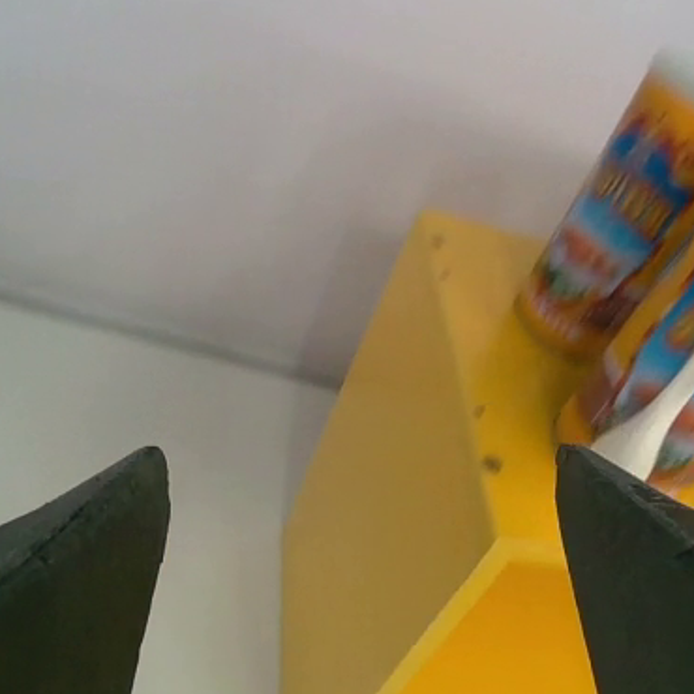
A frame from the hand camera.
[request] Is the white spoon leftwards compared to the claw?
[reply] no
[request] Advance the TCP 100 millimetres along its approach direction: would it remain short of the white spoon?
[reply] no
